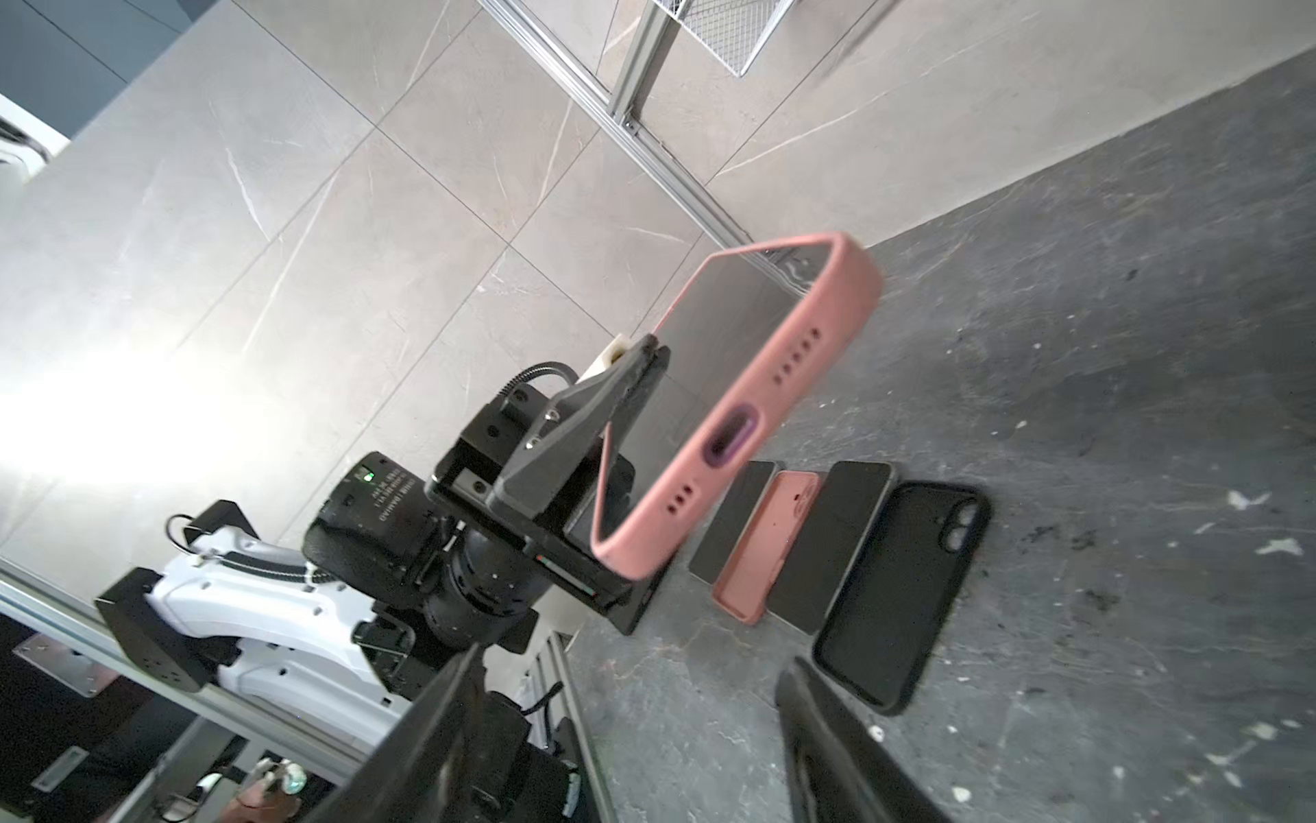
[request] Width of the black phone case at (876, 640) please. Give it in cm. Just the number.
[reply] 7.2
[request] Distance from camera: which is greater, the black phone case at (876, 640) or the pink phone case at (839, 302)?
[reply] black phone case
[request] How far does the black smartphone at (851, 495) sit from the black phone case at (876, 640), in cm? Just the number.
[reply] 12.0
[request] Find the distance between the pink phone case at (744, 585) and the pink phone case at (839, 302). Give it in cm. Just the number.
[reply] 42.5
